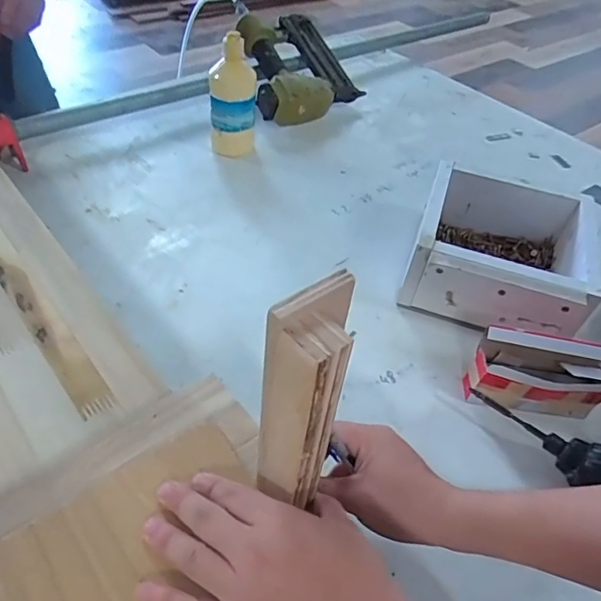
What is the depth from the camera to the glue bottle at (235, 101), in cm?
77.9
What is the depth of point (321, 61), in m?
0.892
